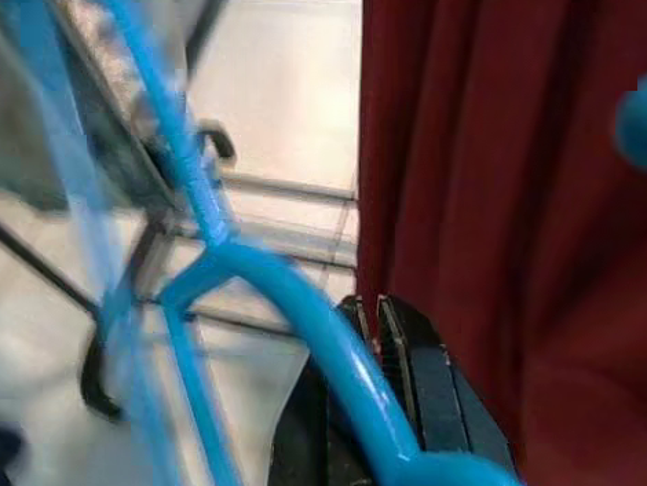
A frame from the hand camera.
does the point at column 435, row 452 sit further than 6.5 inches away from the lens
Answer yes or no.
No.
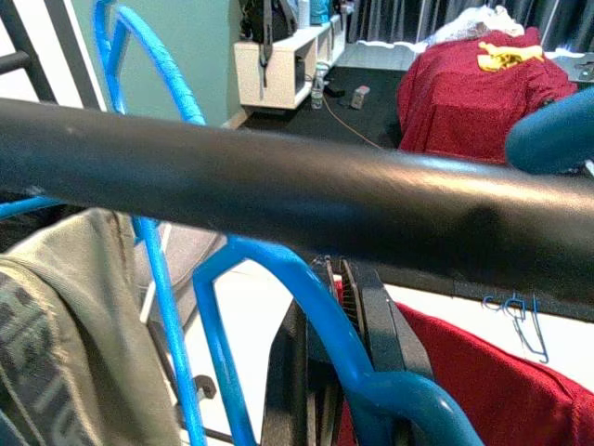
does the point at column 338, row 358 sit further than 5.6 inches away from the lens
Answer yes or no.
No.
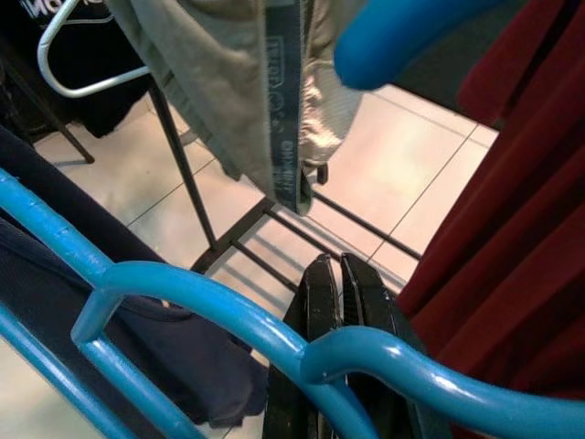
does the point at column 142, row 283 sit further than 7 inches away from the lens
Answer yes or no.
No.
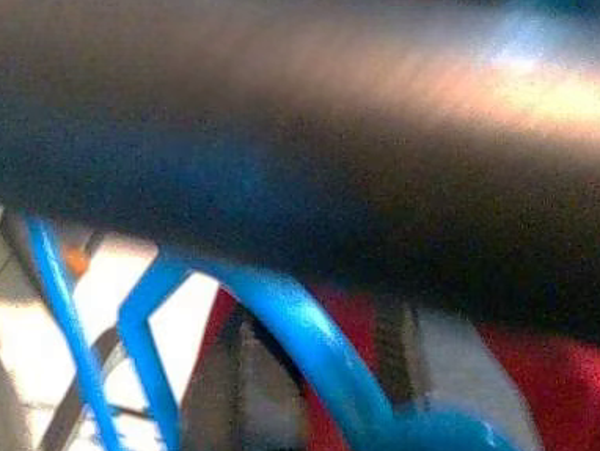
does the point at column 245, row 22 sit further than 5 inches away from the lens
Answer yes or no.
No.
